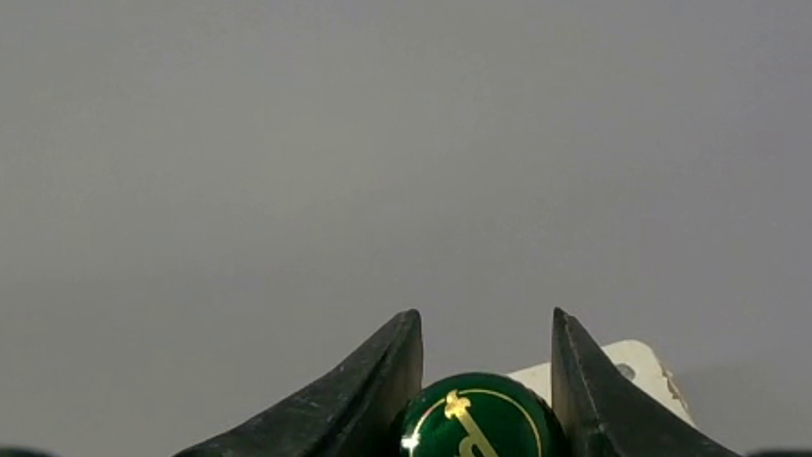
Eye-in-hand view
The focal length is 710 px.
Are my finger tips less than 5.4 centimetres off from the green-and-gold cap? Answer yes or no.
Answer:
yes
